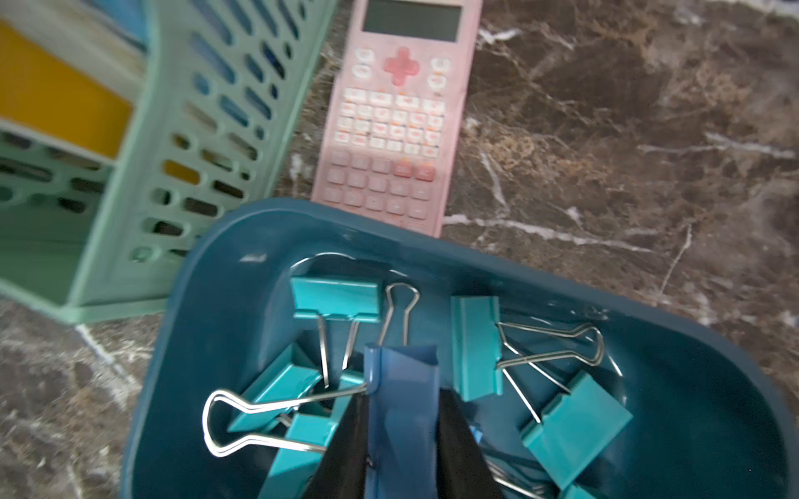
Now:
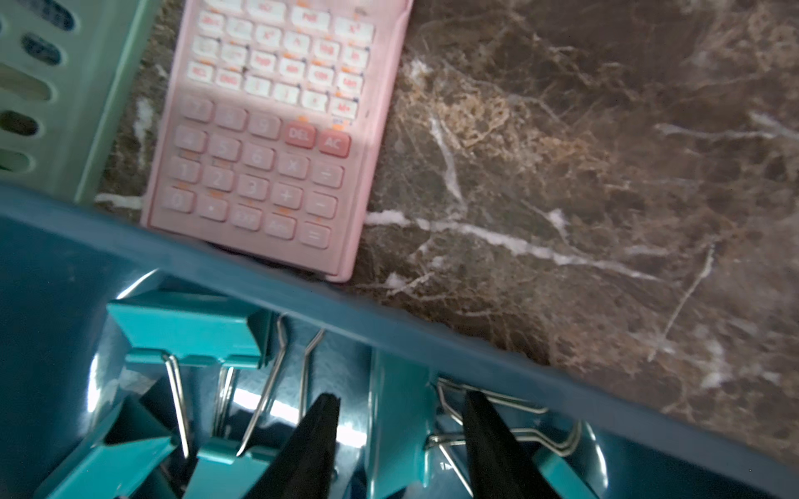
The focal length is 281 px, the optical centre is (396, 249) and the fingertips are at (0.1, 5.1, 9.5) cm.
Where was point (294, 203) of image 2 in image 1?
[401, 211]
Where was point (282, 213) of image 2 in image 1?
[393, 218]
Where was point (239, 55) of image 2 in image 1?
[365, 125]
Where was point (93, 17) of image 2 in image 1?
[280, 110]
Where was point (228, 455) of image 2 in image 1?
[359, 378]
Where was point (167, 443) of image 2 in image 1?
[317, 373]
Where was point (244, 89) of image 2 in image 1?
[369, 145]
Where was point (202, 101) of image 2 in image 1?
[343, 154]
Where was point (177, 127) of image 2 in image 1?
[328, 169]
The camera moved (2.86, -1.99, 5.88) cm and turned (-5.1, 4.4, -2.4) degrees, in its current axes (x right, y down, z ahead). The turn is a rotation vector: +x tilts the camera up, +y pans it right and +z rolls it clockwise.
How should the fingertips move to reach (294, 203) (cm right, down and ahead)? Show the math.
In image 1: (401, 211)
Lens distortion: small
With the camera's turn undone = (401, 211) rotated by (5.1, -4.4, 2.4) degrees = (381, 185)
Disparity in x = 381 - 294 = 87 px
Pixels from centre = 381 - 396 = -15 px
Depth = (focal length × move right - pixels from centre × move ahead) / disparity = (281 × 2.86 - (-15) × 5.88) / 87 = (803.66 - (-88.2)) / 87 = 891.86 / 87 = 10.3 cm
Right of the camera = (x - centre x) × depth / focal length = (294 - 396) × 10.3 / 281 = -3.7 cm
Down from the camera = (y - centre y) × depth / focal length = (203 - 249) × 10.3 / 281 = -1.7 cm
Offset = (right, down, depth) - fingertips = (-3.7, -1.7, 10.3) - (0.1, 5.1, 9.5) = (-3.8, -6.8, 0.8) cm
Between the fingers? no
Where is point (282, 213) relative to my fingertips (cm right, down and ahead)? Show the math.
In image 1: (393, 218)
Lens distortion: small
With the camera's turn undone = (393, 218) rotated by (5.1, -4.4, 2.4) degrees = (373, 192)
Disparity in x = 373 - 282 = 91 px
Pixels from centre = 373 - 396 = -23 px
Depth = (focal length × move right - pixels from centre × move ahead) / disparity = (281 × 2.86 - (-23) × 5.88) / 91 = (803.66 - (-135.24)) / 91 = 938.9 / 91 = 10.3 cm
Right of the camera = (x - centre x) × depth / focal length = (282 - 396) × 10.3 / 281 = -4.2 cm
Down from the camera = (y - centre y) × depth / focal length = (213 - 249) × 10.3 / 281 = -1.3 cm
Offset = (right, down, depth) - fingertips = (-4.2, -1.3, 10.3) - (0.1, 5.1, 9.5) = (-4.3, -6.4, 0.8) cm
Between the fingers? no
